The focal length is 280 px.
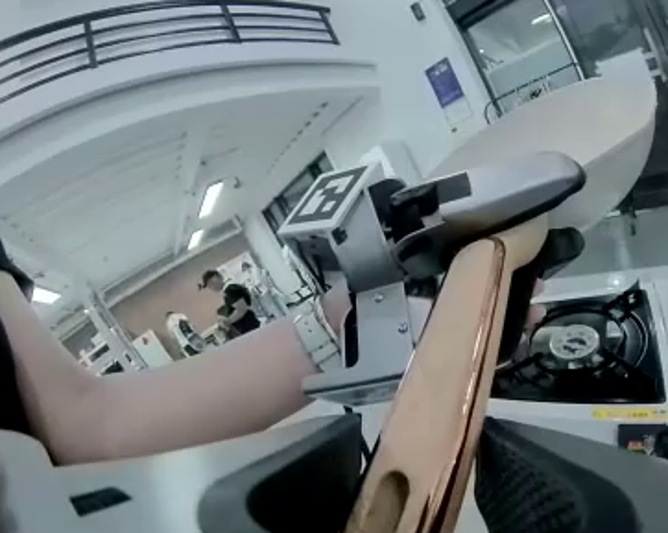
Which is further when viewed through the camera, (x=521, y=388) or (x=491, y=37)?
(x=491, y=37)

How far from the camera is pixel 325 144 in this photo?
4160 millimetres

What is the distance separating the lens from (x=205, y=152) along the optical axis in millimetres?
3203

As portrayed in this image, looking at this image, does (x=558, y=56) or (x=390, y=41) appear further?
(x=390, y=41)

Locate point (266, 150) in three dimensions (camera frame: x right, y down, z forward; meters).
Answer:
(-1.080, -1.764, 4.300)

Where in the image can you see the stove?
(641,349)

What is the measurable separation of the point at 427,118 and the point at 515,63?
110.3 cm

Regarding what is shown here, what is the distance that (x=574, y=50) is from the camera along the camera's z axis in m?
1.55

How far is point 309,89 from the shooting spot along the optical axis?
8.568 ft

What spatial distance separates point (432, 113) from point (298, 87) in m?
1.41

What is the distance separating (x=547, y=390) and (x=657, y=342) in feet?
0.49

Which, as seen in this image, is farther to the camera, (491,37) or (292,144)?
(292,144)

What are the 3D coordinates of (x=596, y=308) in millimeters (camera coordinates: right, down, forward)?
(377, 59, 286)

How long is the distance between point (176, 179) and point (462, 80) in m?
3.52

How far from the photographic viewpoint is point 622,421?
14.6 centimetres

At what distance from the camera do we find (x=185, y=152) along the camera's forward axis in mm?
2953

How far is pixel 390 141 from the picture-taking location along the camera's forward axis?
120.87 inches

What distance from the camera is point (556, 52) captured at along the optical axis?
1698 mm
